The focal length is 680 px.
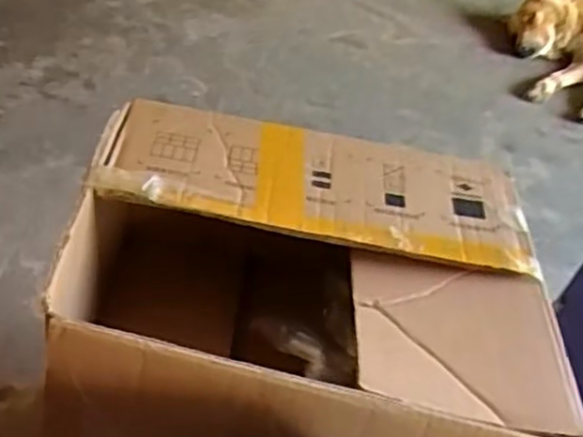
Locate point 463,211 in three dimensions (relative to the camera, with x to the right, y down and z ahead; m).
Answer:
(0.149, -0.005, 0.660)

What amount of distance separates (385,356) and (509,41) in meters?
1.444

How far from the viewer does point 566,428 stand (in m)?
0.511

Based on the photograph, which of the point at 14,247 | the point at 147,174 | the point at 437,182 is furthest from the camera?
the point at 14,247

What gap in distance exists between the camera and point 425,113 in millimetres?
1596

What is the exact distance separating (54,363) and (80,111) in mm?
981

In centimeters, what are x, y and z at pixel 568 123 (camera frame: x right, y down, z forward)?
(56.7, -19.9, 160.1)

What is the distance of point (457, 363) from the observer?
0.537 metres

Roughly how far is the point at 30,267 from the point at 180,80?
2.005 feet

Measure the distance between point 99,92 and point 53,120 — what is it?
14.9 centimetres

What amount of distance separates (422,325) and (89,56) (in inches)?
47.42

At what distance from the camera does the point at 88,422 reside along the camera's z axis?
508 mm

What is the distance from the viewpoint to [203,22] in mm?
1684

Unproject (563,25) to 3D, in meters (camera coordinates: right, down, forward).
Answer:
(0.617, -0.450, 1.780)

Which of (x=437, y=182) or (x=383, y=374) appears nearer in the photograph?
(x=383, y=374)

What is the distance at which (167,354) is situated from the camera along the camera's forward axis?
47.0 centimetres

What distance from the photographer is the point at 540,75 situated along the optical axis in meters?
1.700

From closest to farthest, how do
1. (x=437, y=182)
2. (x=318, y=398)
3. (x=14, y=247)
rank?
(x=318, y=398) < (x=437, y=182) < (x=14, y=247)

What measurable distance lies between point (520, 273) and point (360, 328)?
148 mm

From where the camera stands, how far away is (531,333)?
57.1cm

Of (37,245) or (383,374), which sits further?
(37,245)

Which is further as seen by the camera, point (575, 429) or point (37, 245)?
point (37, 245)

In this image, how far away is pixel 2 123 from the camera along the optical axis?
1234mm
